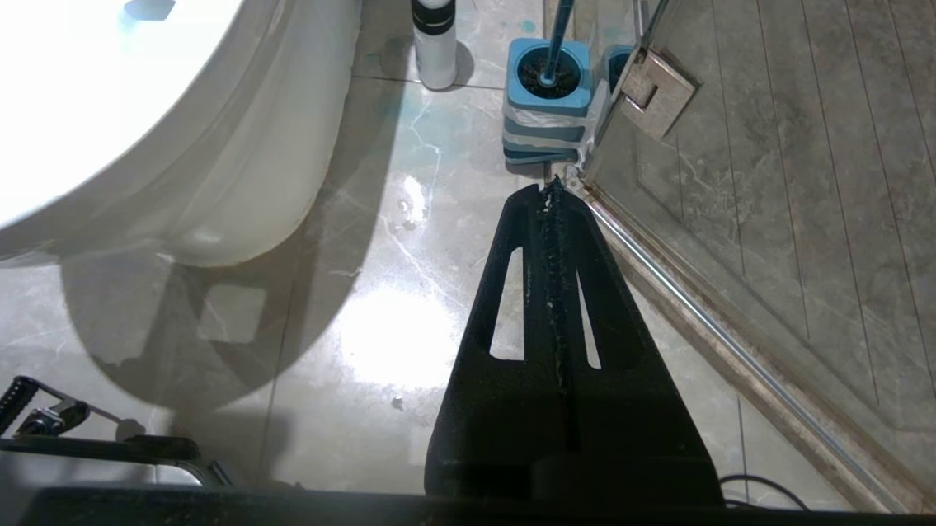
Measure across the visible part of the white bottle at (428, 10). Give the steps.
Actual size ~ 5.4 cm
Edge pixels: (411, 11), (454, 10)
Size in pixels = sqrt((454 - 411)**2 + (11 - 10)**2) = 43 px
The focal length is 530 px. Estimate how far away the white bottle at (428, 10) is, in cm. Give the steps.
Depth = focal length * actual size / size in pixels = 530 * 5.4 / 43 = 66.6 cm
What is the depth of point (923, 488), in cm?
58.9
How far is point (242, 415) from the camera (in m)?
0.653
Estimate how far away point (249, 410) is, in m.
0.655
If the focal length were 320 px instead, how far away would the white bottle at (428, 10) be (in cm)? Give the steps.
Depth = focal length * actual size / size in pixels = 320 * 5.4 / 43 = 40.2 cm
